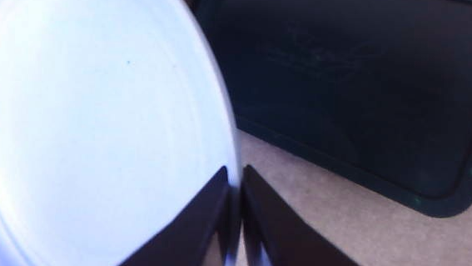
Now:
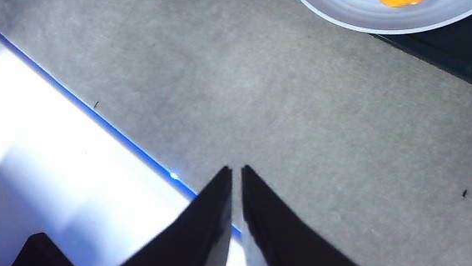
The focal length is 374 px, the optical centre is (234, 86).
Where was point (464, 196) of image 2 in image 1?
out of view
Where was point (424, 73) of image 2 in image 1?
[374, 205]
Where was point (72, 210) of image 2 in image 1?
out of view
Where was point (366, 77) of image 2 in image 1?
[316, 213]
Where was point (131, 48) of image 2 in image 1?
hidden
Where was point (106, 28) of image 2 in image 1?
hidden
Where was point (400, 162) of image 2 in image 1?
out of view
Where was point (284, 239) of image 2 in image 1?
on the gripper
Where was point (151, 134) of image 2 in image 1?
out of view
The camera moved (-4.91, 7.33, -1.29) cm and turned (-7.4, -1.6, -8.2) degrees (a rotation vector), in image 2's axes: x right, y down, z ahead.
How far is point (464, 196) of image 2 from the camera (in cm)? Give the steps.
In image 1: out of view, so can't triangulate
Estimated depth ~ 26.8 cm
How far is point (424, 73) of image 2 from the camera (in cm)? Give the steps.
In image 1: (374, 205)
Lens distortion: small
Without the rotation = (374, 205) rotated by (7.4, 1.6, 8.2) degrees = (366, 173)
Disparity in y = 173 - 73 = 100 px
Pixels from centre = 173 - 86 = 87 px
Depth = (focal length * move down - pixels from centre * move ahead) / disparity = (374 * 7.33 - 87 * (-1.29)) / 100 = (2741.42 - (-112.23)) / 100 = 2853.65 / 100 = 28.5 cm
